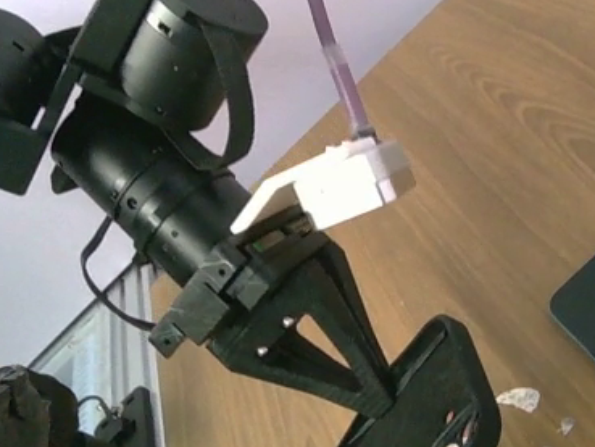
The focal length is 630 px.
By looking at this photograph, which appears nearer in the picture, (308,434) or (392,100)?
(308,434)

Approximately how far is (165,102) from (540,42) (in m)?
0.360

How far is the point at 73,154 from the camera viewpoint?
12.22 inches

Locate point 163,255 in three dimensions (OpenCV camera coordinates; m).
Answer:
(-0.062, 0.015, 0.303)

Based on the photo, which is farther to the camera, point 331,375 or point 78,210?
point 78,210

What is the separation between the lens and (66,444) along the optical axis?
486 millimetres

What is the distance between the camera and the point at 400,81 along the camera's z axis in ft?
2.055

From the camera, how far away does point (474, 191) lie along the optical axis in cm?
46.7

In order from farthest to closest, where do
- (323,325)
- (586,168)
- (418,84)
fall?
1. (418,84)
2. (586,168)
3. (323,325)

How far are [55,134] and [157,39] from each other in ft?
0.268

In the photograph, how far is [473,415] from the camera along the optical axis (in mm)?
236

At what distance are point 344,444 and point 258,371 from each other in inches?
2.41

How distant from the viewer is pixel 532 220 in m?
0.415

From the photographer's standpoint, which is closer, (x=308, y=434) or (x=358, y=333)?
(x=358, y=333)

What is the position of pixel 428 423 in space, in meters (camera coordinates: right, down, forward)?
(0.054, 0.082, 0.262)

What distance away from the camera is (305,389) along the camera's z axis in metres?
0.303

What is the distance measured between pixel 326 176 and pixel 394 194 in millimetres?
29

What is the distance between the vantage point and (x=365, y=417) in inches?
12.32

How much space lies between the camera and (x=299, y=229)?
11.89 inches

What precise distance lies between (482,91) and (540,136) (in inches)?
3.64

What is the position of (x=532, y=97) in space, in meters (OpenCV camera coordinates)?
(0.185, -0.099, 0.479)

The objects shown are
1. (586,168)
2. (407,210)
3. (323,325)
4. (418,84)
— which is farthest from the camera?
(418,84)

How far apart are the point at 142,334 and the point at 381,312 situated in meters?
0.328
